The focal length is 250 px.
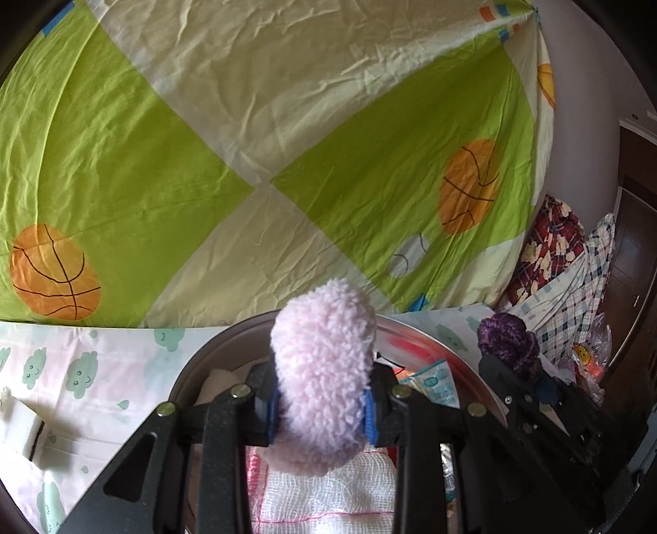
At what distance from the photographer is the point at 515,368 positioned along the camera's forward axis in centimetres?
12.2

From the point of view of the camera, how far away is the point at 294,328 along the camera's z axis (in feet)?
0.304

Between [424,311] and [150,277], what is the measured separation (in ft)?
1.345

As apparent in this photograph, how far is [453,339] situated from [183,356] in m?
0.380

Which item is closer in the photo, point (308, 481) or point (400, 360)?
point (308, 481)

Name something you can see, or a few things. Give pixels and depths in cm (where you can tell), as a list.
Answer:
- white block (25, 427)
- white gauze cloth (329, 497)
- round metal bowl (452, 349)
- scrunchie (507, 341): 13.1 cm
- pink fluffy puff (325, 370): 8.1 cm

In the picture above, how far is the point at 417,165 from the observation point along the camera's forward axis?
271 millimetres

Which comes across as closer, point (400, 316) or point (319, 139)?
point (319, 139)

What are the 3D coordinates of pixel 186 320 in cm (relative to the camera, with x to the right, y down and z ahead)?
(-16.9, 5.0, 28.1)

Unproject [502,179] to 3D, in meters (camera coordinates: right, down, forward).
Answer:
(0.307, -0.172, 0.316)

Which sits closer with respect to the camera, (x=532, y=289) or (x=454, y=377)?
(x=454, y=377)

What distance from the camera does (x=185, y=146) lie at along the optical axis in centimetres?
15.9

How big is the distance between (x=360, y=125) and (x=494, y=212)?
0.302m

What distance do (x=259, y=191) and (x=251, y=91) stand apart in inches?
3.70

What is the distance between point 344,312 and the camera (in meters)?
0.094

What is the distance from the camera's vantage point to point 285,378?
84mm

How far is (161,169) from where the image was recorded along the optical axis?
0.527 ft

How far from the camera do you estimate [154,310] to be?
25.5cm
